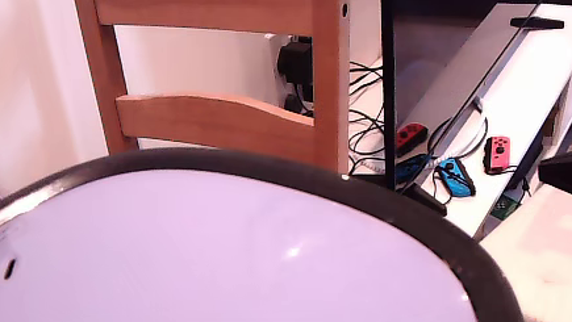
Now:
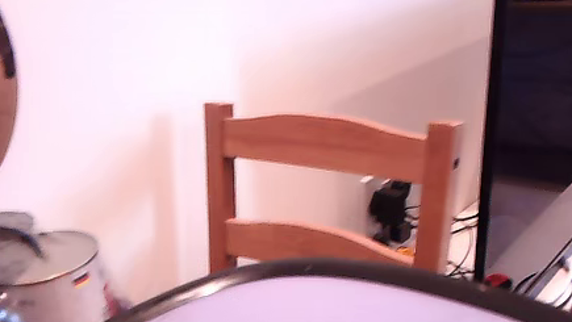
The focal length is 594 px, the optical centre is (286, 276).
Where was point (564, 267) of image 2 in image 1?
[478, 108]
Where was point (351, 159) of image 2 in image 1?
[237, 15]
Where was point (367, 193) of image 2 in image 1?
[273, 51]
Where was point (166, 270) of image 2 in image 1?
[62, 159]
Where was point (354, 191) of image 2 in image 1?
[259, 50]
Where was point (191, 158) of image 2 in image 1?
[66, 30]
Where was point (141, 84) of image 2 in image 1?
out of view
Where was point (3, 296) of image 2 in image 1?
out of view
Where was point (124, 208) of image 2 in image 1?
out of view
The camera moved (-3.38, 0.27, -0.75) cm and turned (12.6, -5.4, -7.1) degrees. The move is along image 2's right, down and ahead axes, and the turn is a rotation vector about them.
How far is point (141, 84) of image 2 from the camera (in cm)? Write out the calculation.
Match in image 1: out of view, so can't triangulate
Depth by eye ~ 66.9 cm
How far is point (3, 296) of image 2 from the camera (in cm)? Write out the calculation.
Match in image 1: out of view, so can't triangulate
Depth by eye ~ 45.7 cm
